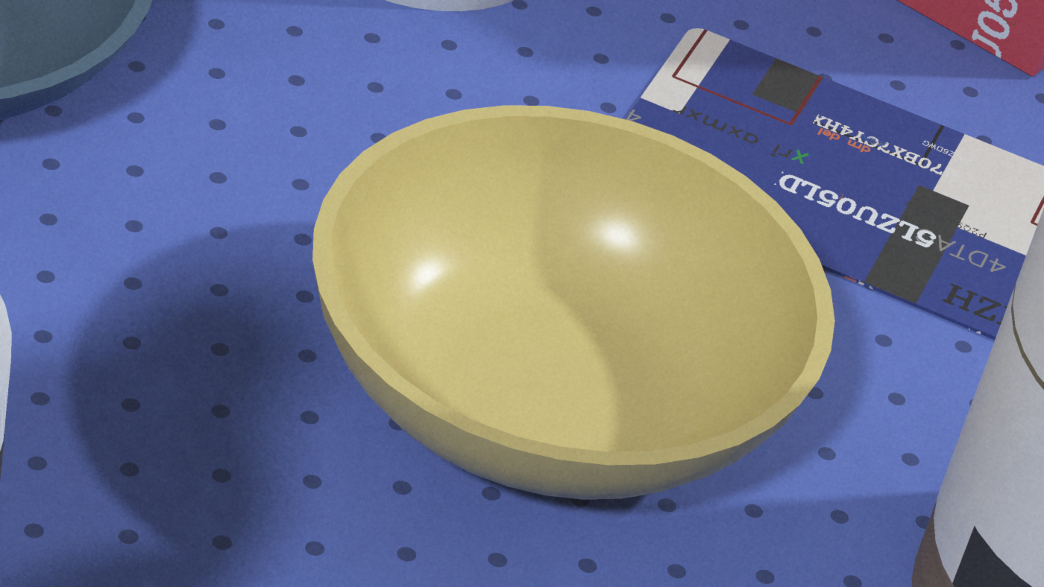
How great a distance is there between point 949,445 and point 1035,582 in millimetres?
68

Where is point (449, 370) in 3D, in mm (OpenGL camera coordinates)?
(-13, -13, -568)

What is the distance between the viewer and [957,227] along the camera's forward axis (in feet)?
2.054

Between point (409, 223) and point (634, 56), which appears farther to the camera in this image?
point (634, 56)

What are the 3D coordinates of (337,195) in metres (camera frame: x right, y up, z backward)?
(-0.031, 0.017, -0.560)

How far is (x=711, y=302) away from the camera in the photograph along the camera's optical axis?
1.912 ft

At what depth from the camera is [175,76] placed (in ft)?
2.035

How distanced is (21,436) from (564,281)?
10.4 cm

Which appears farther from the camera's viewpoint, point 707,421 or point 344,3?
point 344,3

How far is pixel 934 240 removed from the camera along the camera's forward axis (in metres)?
0.622

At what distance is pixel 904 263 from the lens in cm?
61.5

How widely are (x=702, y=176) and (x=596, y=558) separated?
0.078m

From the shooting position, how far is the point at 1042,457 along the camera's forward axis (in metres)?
0.506

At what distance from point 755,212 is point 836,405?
0.123ft

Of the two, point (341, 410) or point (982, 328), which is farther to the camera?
point (982, 328)

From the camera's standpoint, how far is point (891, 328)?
1.976 ft

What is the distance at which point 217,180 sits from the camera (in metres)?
0.600
